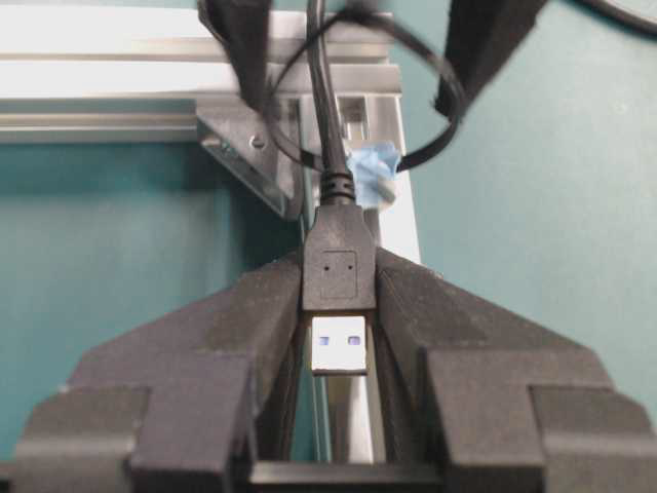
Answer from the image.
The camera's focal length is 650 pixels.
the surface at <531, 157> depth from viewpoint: 22.2 cm.
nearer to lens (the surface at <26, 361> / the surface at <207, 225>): The surface at <26, 361>.
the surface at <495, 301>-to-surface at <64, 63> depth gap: 5.3 cm.
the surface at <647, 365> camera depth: 9.1 cm.
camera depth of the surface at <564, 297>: 20.8 cm.
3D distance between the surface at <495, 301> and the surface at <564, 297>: 9.8 cm.
